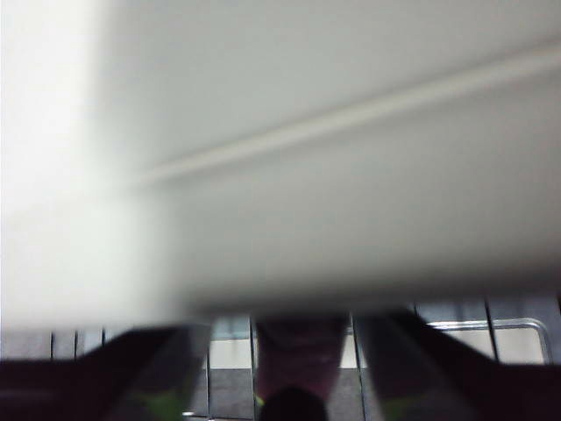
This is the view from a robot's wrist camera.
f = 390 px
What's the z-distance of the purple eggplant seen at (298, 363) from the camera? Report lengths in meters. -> 0.085 meters
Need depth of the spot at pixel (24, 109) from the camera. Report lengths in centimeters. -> 7.6 centimeters
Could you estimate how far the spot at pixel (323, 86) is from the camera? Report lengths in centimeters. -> 6.1 centimeters
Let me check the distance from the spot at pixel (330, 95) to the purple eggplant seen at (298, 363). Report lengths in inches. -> 2.2 inches
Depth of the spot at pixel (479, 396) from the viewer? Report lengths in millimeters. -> 66 millimeters
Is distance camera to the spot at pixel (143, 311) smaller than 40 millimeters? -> No
